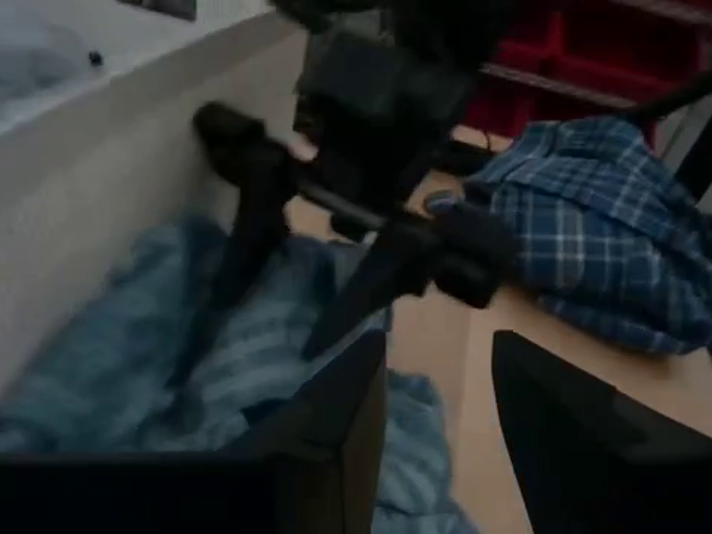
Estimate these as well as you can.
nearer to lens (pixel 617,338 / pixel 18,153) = pixel 18,153
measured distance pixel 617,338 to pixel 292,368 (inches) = 13.2
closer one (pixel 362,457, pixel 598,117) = pixel 362,457
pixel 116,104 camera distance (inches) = 7.7
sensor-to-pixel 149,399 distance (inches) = 8.9
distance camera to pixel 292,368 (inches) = 9.7
